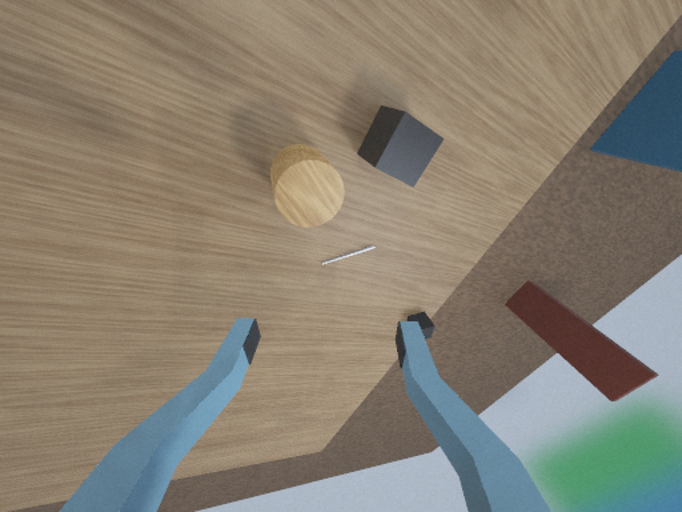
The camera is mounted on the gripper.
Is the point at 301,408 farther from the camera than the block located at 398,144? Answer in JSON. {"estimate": true}
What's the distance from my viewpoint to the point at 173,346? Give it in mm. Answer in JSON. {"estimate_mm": 262}
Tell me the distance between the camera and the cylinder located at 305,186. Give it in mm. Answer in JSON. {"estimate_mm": 158}
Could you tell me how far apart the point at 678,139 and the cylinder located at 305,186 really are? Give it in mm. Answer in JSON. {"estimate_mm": 1986}
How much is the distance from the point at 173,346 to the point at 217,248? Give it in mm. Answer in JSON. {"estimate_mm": 133}
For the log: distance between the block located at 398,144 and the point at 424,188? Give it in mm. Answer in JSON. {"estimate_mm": 83}
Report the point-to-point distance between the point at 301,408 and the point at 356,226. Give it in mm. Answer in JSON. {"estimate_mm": 354}
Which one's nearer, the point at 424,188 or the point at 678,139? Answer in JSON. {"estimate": "point at 424,188"}
